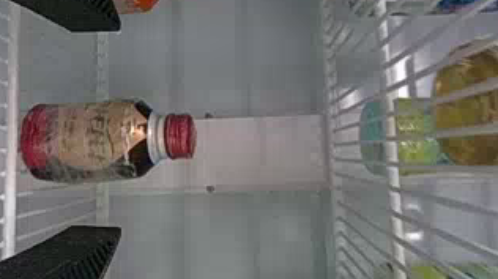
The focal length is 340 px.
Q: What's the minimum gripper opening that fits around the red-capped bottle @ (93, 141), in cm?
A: It measures about 6.2cm.
